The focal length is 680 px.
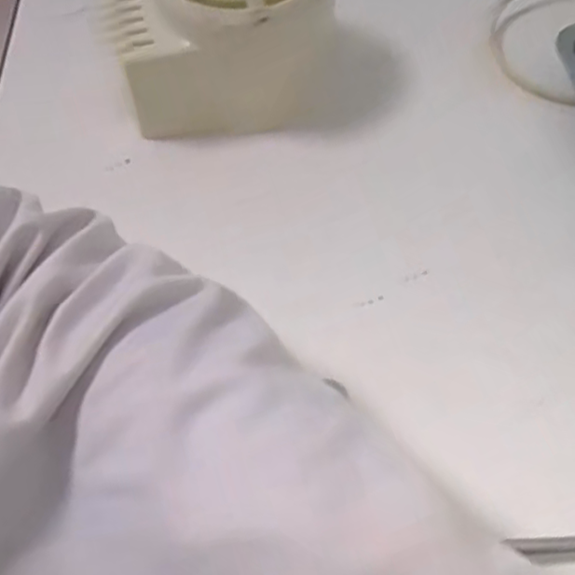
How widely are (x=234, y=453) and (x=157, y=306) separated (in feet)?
0.177

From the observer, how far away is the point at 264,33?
11.28 inches

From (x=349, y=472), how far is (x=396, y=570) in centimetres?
2.5

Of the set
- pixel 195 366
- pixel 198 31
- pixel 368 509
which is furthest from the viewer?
pixel 198 31

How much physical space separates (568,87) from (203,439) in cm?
26.4

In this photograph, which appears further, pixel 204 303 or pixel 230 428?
pixel 204 303

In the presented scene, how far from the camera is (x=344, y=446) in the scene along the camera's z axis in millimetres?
172

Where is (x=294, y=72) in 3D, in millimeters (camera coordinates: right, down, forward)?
(3, -98, 307)

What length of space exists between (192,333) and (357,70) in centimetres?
19.1

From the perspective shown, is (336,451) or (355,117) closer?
(336,451)

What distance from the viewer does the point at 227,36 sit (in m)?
0.287

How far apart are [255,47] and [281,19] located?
0.017m

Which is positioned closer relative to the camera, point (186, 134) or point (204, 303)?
point (204, 303)

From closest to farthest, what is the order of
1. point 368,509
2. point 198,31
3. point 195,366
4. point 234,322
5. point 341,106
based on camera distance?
point 368,509, point 195,366, point 234,322, point 198,31, point 341,106

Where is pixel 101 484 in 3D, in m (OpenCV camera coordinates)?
(-0.050, 0.053, 0.183)

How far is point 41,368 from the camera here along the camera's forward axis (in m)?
0.185

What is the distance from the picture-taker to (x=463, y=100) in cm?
33.2

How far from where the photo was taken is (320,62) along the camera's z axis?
12.11 inches

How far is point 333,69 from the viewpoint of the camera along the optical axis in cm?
31.5

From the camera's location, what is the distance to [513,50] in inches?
13.67

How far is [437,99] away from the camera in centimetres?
33.3

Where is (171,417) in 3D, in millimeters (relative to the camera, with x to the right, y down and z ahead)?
(-30, 33, 175)

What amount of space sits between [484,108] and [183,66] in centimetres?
14.7
